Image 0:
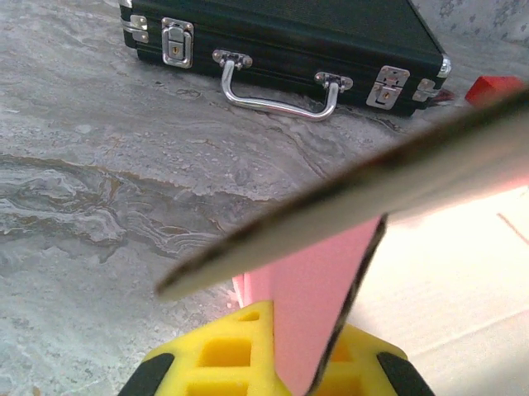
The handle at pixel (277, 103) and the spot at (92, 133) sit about fifteen centimetres from each other.
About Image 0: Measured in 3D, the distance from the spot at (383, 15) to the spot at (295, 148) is nineteen centimetres.
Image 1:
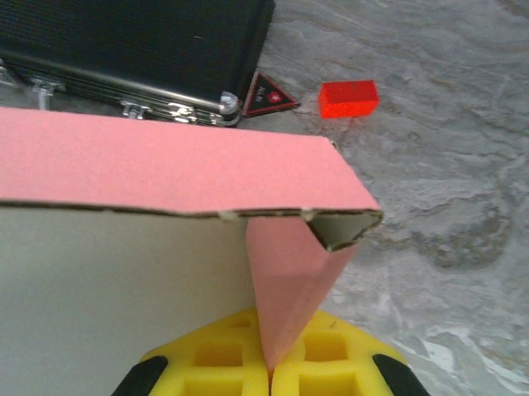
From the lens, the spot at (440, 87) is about forty centimetres away.
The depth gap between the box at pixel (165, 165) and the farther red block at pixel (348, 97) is thirty centimetres.
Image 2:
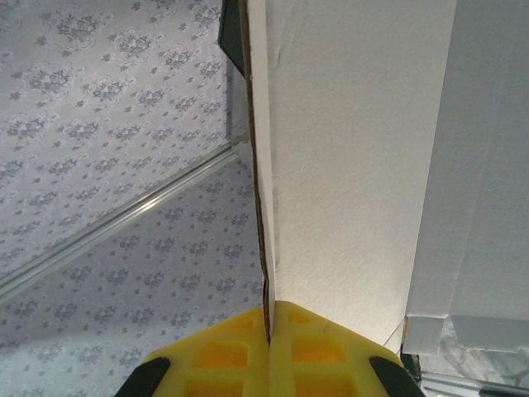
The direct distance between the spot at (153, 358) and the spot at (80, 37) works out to forty-nine centimetres.
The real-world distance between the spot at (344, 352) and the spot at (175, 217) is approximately eighty-three centimetres.
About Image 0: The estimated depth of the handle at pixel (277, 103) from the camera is twenty-nine centimetres.
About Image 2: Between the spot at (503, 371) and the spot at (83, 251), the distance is eighty-seven centimetres.
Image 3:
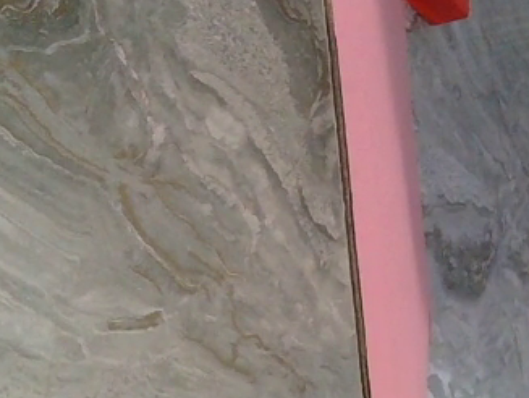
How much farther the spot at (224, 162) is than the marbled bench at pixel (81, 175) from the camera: five centimetres.
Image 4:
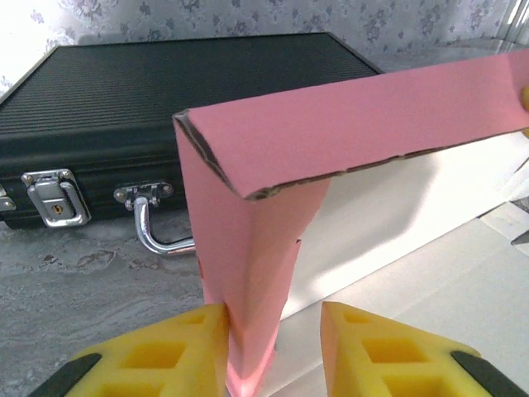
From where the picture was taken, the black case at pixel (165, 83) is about twenty-five centimetres away.
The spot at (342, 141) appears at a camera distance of seven centimetres.
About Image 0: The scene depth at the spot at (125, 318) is sixteen centimetres.
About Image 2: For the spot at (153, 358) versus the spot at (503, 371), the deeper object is the spot at (503, 371).
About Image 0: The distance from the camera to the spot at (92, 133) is twenty-four centimetres.
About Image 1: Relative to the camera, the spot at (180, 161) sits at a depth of six centimetres.
